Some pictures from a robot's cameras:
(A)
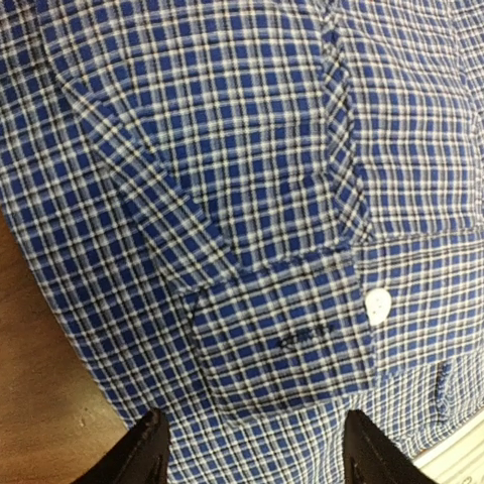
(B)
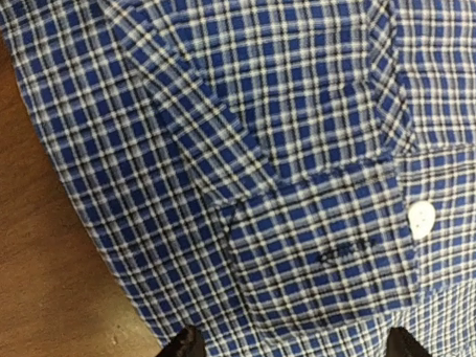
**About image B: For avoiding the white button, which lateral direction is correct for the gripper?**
Left

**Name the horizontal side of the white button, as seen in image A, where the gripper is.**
Left

